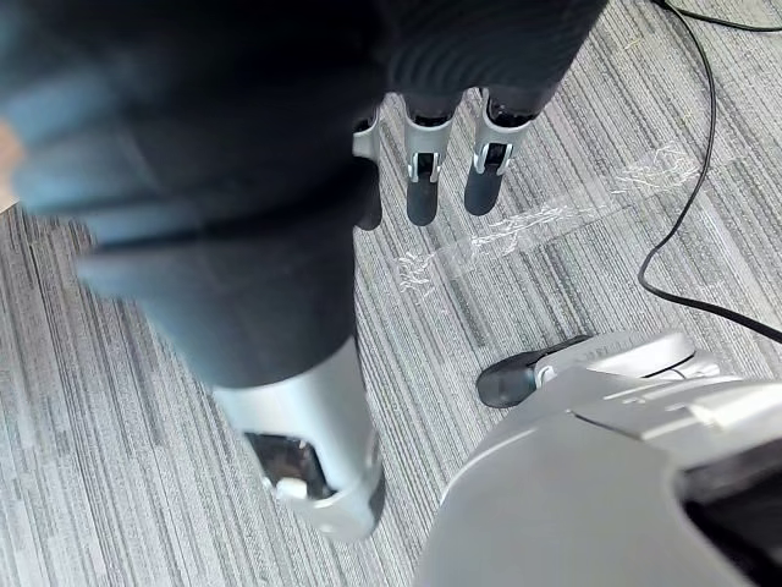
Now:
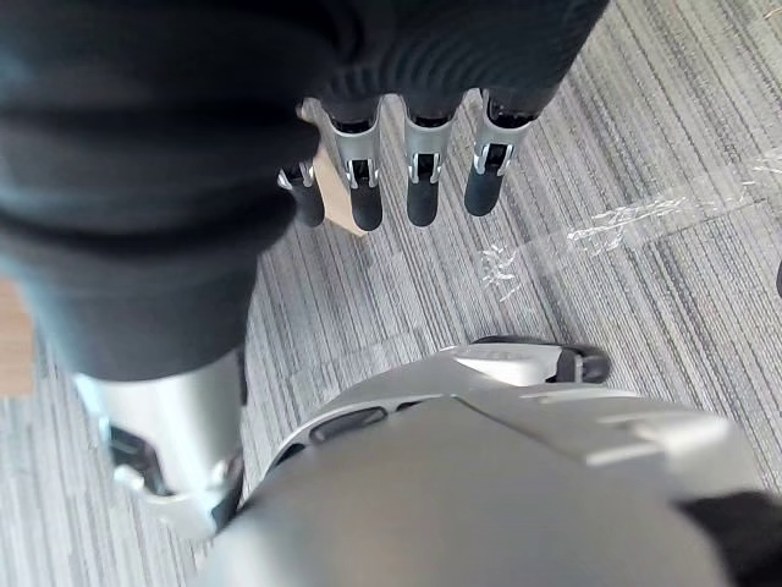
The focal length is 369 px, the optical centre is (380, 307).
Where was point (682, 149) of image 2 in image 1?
[562, 164]
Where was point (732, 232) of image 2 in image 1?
[605, 235]
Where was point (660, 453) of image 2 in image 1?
moved
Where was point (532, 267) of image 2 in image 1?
[443, 271]
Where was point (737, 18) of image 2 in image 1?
[602, 49]
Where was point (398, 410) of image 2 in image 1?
moved
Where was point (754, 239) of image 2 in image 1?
[623, 239]
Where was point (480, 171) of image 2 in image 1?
on the gripper
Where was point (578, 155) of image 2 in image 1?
hidden
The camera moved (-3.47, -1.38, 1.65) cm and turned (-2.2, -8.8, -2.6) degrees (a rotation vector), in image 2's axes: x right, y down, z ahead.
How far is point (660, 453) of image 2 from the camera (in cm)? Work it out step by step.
In image 1: it moved, so can't triangulate
Estimated depth ~ 6.8 cm
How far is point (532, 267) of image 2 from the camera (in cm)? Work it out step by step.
In image 1: (443, 271)
Lens distortion: small
Corrected for the turn = (443, 271) rotated by (2.2, 8.8, 2.6) degrees = (506, 259)
Parallax in x = 506 - 532 = -26 px
Pixels from centre = 506 - 380 = 126 px
Depth = (focal length * move right - pixels from centre * move ahead) / parallax = (369 * (-3.47) - 126 * 1.65) / (-26) = (-1280.43 - 207.9) / (-26) = -1488.33 / (-26) = 57.2 cm
